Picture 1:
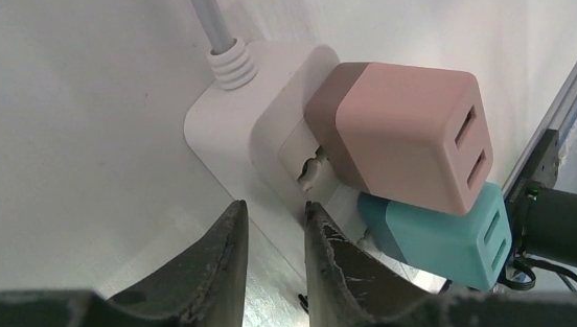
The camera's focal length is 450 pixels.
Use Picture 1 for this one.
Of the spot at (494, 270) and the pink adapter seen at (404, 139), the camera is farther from the spot at (494, 270).
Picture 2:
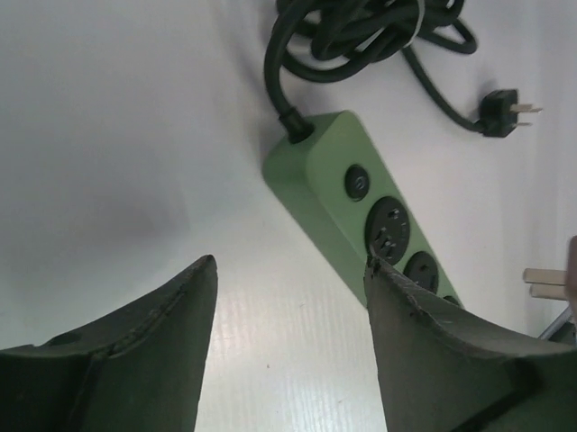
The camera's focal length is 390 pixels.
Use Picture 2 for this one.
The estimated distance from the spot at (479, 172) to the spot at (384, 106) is 13.6 centimeters.
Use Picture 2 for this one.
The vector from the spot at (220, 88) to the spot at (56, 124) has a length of 6.7 centimeters.
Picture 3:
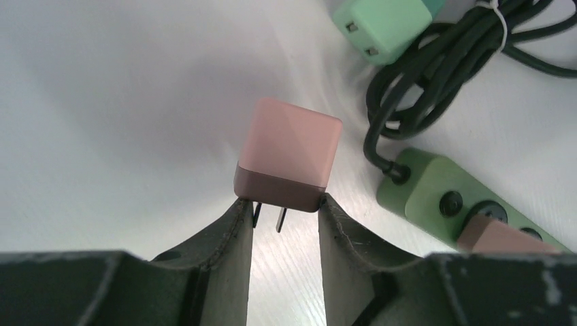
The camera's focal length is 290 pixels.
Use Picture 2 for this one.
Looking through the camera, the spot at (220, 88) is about 16.9 centimeters away.
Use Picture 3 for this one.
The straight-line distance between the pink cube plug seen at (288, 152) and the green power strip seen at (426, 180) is 9.5 centimeters.
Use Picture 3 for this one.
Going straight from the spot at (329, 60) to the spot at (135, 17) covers 10.3 centimeters.
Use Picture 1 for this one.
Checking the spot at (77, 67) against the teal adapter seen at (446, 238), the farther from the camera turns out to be the teal adapter seen at (446, 238).
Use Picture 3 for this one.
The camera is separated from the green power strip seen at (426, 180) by 17.2 centimeters.
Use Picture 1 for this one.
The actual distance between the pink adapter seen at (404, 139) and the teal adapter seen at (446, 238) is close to 4.6 centimeters.
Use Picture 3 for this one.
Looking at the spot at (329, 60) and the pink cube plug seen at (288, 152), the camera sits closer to the pink cube plug seen at (288, 152).
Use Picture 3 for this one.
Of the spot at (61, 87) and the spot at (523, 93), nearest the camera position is the spot at (61, 87).
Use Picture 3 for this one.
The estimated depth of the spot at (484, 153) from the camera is 21.6 centimeters.
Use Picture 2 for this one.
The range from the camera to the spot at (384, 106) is 24.1 centimeters.
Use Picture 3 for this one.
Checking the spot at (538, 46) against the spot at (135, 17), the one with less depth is the spot at (135, 17).
